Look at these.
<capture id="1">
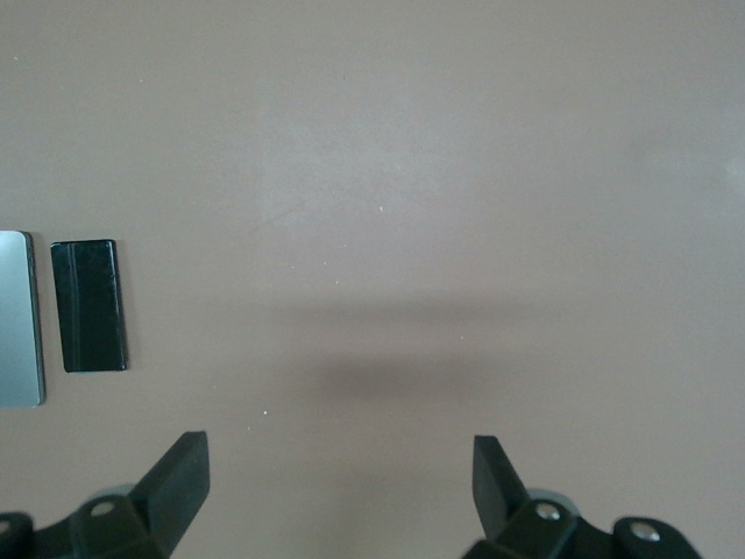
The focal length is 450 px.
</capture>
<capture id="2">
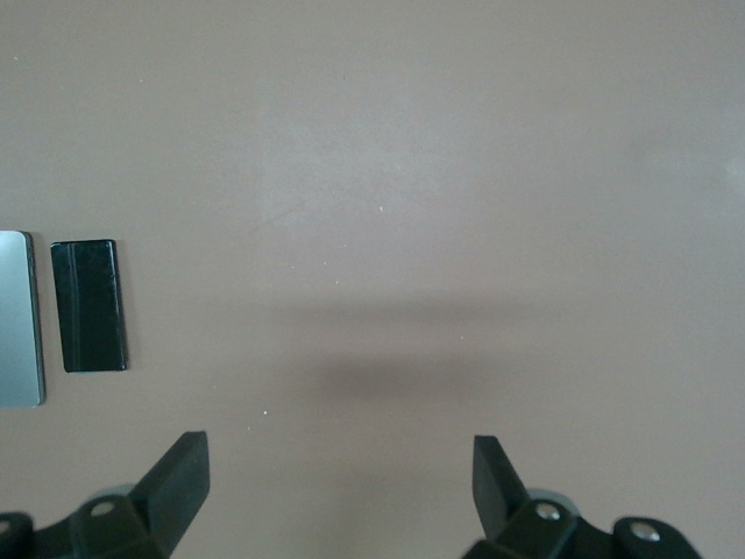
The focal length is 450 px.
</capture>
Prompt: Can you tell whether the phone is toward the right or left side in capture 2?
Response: left

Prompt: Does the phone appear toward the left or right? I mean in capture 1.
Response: left

